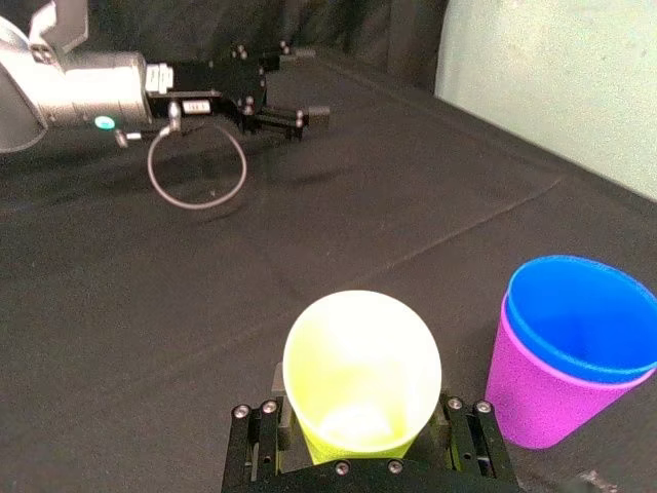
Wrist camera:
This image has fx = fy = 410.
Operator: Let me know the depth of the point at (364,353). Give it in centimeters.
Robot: It's roughly 18 centimeters from the lens.
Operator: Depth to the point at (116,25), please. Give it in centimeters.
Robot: About 63 centimeters from the camera.
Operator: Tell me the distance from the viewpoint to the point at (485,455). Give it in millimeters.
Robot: Maybe 143 millimeters.
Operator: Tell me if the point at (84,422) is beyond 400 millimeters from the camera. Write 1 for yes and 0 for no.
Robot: 0
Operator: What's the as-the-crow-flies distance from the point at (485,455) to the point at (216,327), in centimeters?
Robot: roughly 20 centimeters
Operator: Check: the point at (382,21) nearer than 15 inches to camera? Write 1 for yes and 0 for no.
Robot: 0
